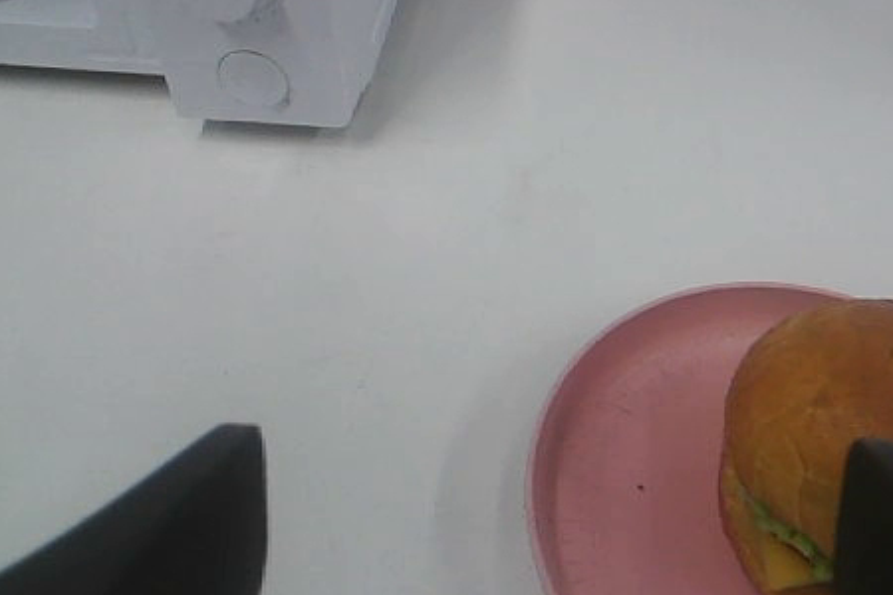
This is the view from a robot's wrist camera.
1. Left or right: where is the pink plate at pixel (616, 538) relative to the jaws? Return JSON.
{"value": "right"}
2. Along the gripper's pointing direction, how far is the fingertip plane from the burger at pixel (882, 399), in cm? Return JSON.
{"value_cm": 16.6}
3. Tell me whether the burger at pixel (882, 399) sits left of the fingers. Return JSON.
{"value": false}
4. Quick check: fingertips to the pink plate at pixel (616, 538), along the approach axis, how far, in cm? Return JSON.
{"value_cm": 20.9}
